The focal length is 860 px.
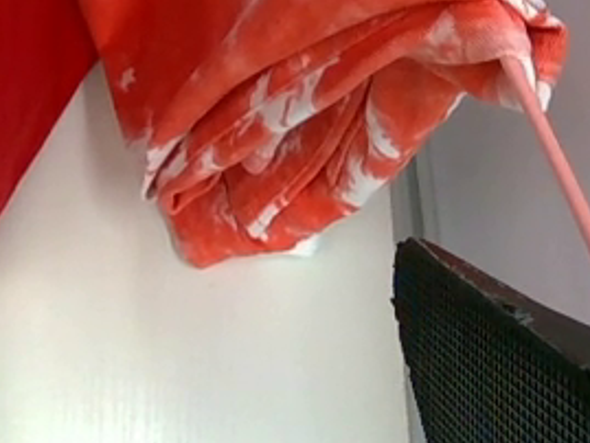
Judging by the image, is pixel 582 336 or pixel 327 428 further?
pixel 327 428

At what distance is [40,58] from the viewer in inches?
16.29

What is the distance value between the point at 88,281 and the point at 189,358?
0.070m

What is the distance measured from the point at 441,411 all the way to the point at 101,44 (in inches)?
14.74

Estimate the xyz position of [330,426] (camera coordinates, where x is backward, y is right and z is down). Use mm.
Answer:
(-503, 17, 114)

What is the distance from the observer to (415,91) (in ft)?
1.075

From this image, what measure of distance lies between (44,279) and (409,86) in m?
0.240

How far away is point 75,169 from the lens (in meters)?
0.488

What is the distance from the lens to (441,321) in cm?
13.7

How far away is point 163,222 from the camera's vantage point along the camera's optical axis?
499mm

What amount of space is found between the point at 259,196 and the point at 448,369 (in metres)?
0.318

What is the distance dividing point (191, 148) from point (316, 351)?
173 millimetres

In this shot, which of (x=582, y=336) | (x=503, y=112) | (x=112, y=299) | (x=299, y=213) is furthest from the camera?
(x=503, y=112)

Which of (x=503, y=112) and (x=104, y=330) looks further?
(x=503, y=112)

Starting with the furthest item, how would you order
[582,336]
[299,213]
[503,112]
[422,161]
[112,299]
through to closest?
1. [422,161]
2. [503,112]
3. [112,299]
4. [299,213]
5. [582,336]

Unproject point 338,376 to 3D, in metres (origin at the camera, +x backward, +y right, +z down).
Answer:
(-0.513, 0.023, 0.087)

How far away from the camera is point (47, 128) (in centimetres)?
47.0

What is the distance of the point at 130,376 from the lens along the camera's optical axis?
469 mm

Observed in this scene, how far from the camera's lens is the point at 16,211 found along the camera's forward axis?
46.9 cm

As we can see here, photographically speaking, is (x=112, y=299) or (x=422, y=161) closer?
(x=112, y=299)

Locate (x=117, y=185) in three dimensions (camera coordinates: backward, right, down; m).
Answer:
(-0.494, -0.104, -0.021)

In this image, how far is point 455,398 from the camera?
5.21 inches

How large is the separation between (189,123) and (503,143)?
0.720 ft
